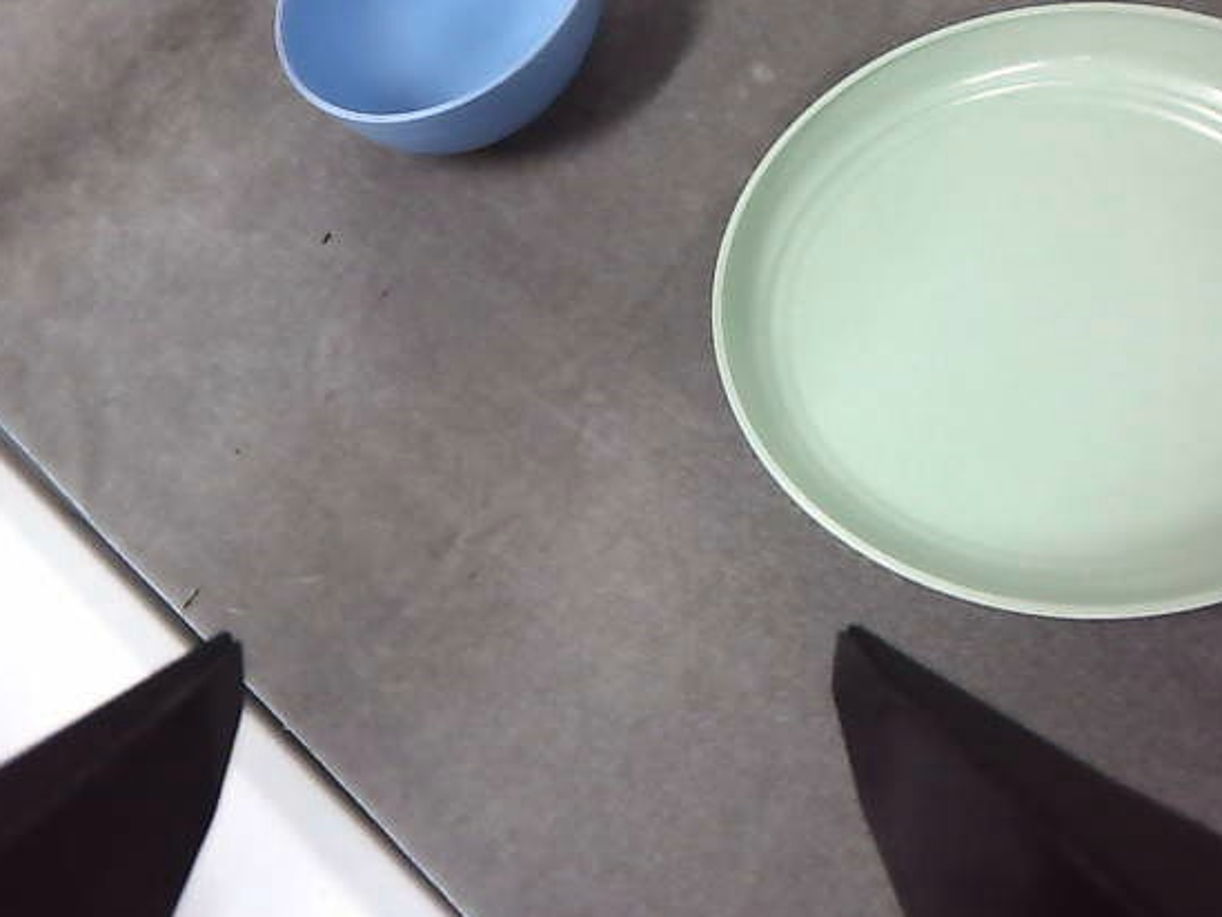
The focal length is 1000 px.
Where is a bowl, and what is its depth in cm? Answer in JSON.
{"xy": [441, 5], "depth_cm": 45.2}
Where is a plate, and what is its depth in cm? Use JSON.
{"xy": [991, 303], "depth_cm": 32.3}
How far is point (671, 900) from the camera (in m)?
0.294
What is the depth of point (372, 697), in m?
0.346
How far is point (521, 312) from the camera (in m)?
0.383
